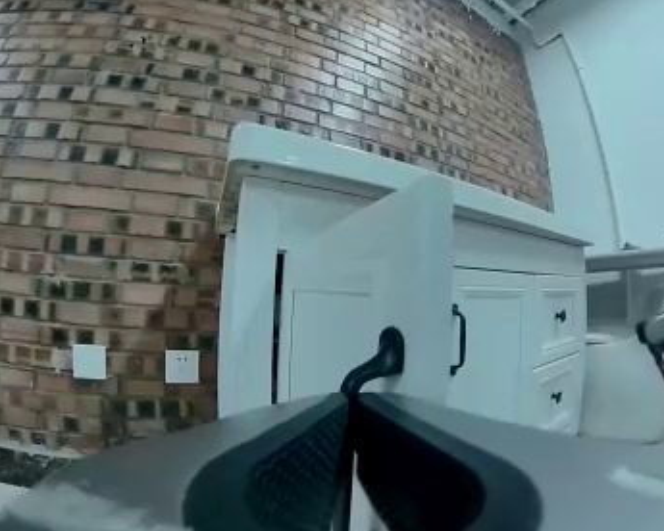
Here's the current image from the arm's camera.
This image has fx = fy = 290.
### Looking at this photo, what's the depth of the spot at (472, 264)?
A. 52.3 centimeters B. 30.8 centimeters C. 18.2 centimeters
A

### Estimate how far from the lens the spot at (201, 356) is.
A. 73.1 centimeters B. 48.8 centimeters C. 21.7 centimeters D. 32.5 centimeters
A

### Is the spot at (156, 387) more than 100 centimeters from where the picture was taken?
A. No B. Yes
A

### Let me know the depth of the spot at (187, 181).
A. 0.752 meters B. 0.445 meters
A

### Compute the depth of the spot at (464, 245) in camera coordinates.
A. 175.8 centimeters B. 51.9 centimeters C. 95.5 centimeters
B

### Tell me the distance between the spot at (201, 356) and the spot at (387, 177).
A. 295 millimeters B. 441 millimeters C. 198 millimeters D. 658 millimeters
D

